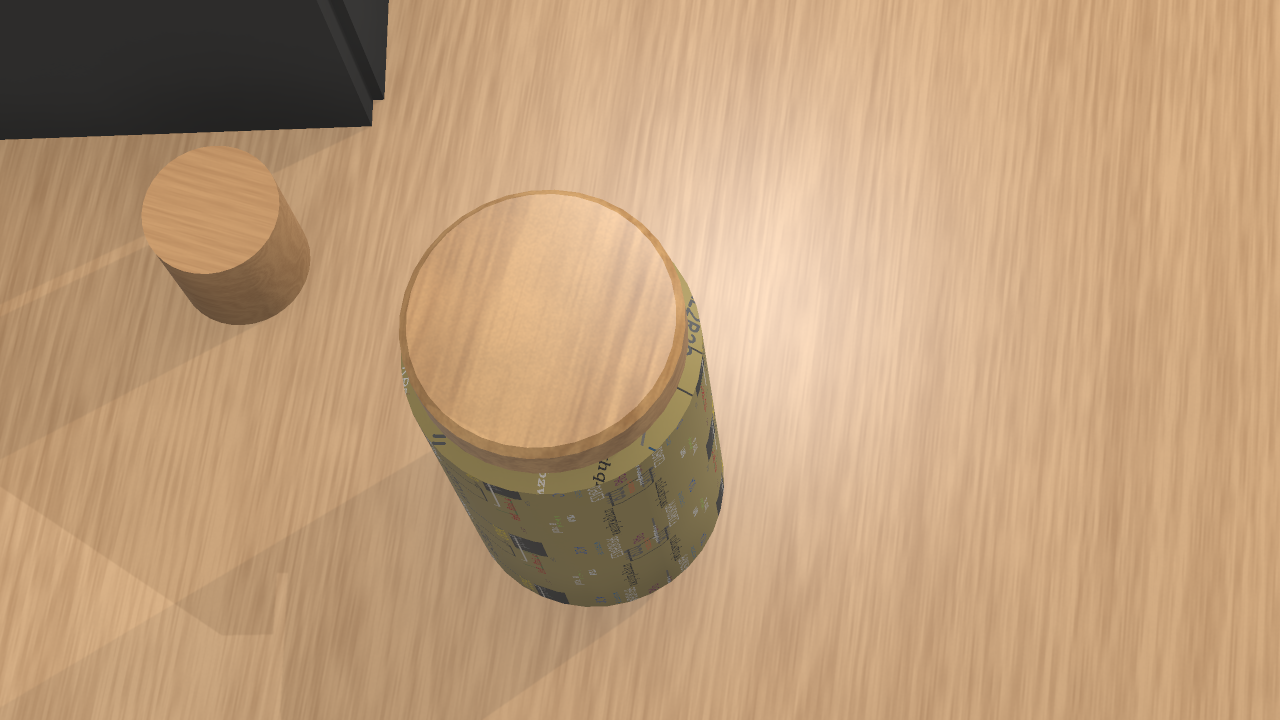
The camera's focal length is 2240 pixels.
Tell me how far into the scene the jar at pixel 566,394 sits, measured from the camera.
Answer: About 0.507 m.
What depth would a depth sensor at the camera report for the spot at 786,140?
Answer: About 0.673 m.
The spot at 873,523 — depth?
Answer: About 0.629 m.
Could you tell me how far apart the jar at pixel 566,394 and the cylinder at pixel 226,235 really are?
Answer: About 0.166 m.
